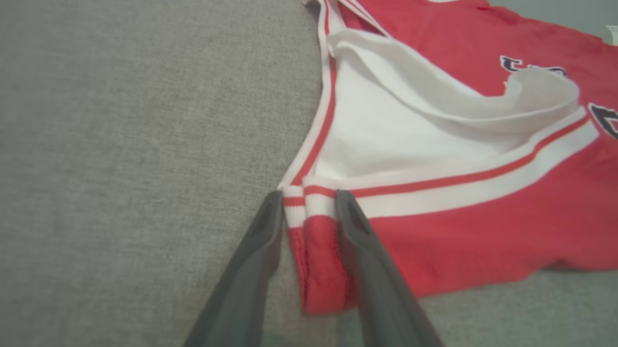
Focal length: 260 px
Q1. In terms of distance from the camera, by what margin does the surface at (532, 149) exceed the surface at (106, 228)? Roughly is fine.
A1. Something like 45 millimetres.

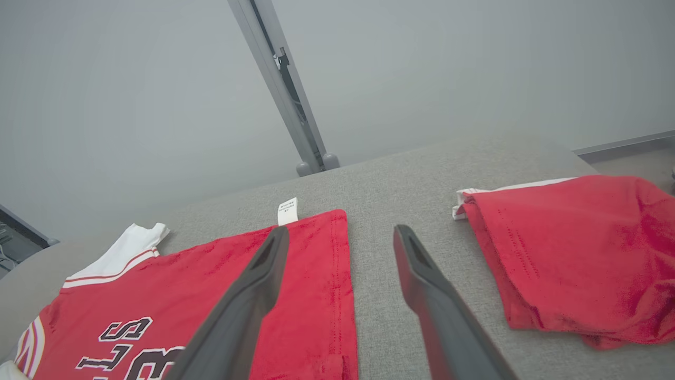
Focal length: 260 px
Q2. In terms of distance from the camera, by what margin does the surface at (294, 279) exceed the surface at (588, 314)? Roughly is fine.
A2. Something like 103 millimetres.

